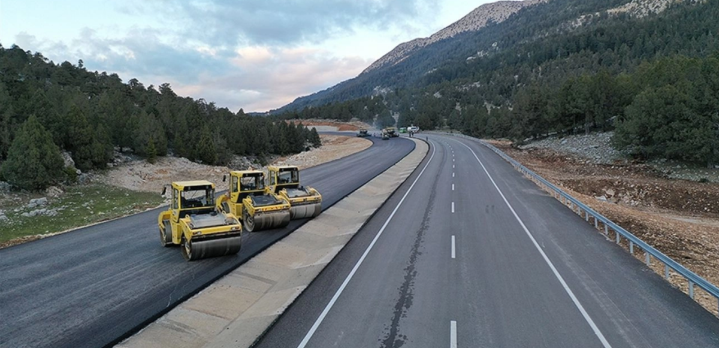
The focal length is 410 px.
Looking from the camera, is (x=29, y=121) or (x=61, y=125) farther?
(x=61, y=125)

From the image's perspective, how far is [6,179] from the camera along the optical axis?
88.0ft

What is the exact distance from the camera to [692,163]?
40312 millimetres

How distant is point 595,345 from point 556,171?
38543 millimetres

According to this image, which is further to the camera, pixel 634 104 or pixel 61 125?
pixel 634 104

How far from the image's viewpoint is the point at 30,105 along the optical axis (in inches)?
1373

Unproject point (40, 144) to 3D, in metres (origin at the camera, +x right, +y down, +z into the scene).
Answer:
(-22.16, -2.08, 28.38)

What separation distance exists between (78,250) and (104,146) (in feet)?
97.8

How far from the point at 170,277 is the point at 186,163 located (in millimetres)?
42328

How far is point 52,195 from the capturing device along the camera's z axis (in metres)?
27.2

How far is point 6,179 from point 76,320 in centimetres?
2400

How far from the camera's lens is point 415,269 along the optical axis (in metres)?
12.9

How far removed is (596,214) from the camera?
17641mm

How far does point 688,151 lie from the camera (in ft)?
127

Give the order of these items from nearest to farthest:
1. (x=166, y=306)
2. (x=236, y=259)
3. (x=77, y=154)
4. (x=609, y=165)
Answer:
(x=166, y=306) < (x=236, y=259) < (x=77, y=154) < (x=609, y=165)

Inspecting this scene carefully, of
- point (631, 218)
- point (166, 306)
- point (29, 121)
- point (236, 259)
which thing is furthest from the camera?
point (29, 121)

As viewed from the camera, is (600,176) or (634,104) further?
(634,104)

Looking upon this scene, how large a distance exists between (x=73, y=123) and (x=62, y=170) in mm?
9496

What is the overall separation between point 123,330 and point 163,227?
6433 mm

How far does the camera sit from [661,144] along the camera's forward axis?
4250cm

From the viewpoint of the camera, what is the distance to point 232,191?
18641mm

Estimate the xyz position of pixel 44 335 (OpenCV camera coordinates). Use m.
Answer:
(-6.88, 3.52, 8.92)

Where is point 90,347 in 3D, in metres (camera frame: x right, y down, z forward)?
(-5.49, 3.55, 8.35)
